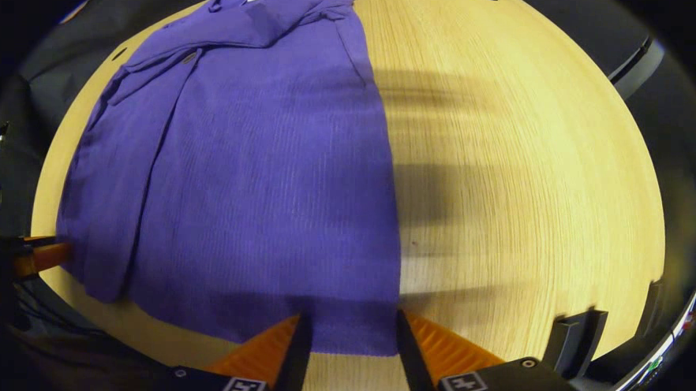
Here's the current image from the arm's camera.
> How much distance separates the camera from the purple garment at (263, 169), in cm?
15.6 centimetres
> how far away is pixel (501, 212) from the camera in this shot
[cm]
14.3 centimetres
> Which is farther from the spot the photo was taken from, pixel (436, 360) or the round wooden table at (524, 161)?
the round wooden table at (524, 161)
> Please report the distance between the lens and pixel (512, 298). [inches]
4.9 inches
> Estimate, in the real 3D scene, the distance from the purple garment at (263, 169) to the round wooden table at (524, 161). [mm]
183 millimetres
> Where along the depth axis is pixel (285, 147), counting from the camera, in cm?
16.0 centimetres
